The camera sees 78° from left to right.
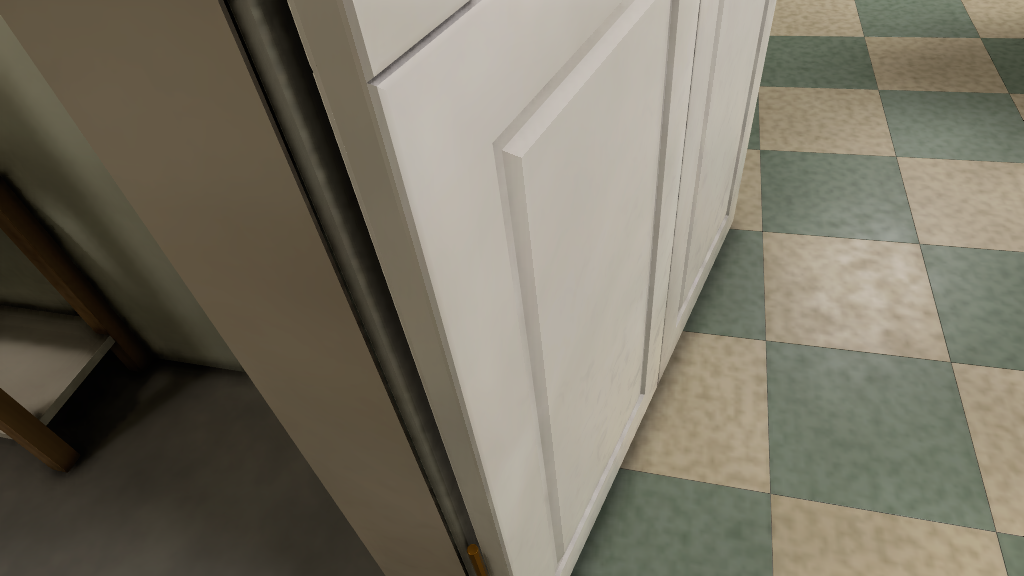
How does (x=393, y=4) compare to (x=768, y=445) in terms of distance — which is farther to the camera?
(x=768, y=445)

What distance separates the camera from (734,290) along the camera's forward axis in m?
1.274

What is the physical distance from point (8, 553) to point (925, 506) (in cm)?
145.1

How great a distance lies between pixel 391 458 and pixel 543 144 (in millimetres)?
281

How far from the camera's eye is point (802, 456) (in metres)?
1.021

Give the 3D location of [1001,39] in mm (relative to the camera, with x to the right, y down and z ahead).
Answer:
(1396, -709, 1816)

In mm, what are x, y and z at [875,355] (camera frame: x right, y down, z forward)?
(649, 120, 1136)

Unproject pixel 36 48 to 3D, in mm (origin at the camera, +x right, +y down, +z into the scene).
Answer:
(-214, -108, 286)

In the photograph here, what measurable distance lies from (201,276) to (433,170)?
181 mm

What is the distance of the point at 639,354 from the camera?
0.896 metres

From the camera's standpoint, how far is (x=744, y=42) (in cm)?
90.9

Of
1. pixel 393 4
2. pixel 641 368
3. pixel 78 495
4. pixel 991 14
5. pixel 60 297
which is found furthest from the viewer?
pixel 991 14

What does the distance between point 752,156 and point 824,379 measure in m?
0.662

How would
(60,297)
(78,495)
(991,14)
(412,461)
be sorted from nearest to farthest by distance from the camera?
(412,461), (78,495), (60,297), (991,14)

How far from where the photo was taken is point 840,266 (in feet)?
4.230

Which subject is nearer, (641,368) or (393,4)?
(393,4)

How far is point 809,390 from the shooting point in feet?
3.614

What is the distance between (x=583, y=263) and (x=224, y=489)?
851 mm

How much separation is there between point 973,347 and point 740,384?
419 millimetres

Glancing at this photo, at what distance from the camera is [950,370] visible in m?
1.100

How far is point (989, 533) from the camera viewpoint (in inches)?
35.93

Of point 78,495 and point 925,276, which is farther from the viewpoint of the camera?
point 925,276

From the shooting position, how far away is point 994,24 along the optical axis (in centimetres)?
187.6
